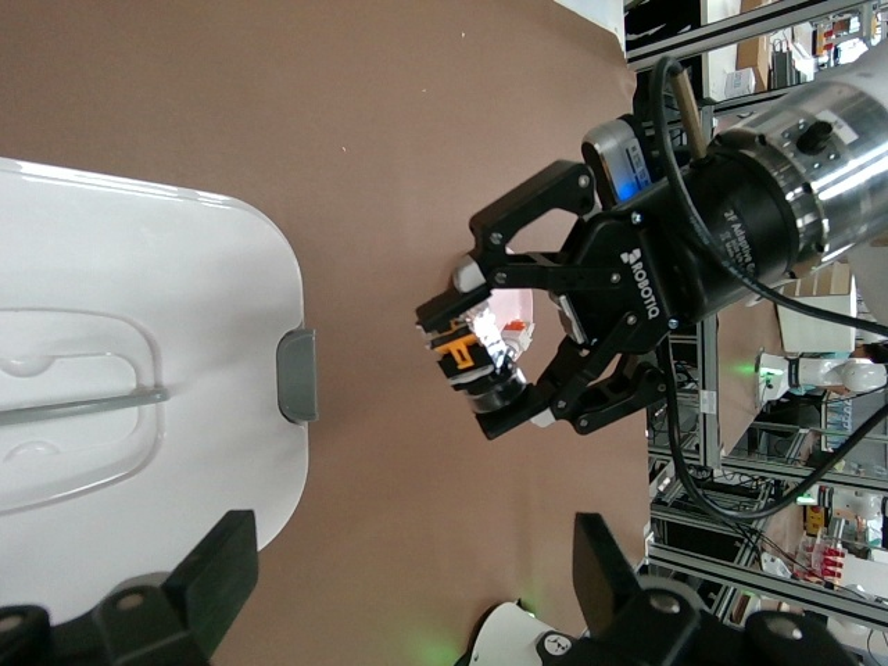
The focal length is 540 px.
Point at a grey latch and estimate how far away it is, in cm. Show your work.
Position in the image: (297, 368)
Endpoints: (295, 330), (298, 421)
Apparent size = √((298 - 295)² + (421 - 330)²) = 91 px
Actual size ≈ 6.1 cm
Depth = focal length × actual size / apparent size = 540 × 6.1 / 91 = 36.2 cm
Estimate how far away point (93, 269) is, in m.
0.276
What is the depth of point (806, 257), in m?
0.248
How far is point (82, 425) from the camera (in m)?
0.273
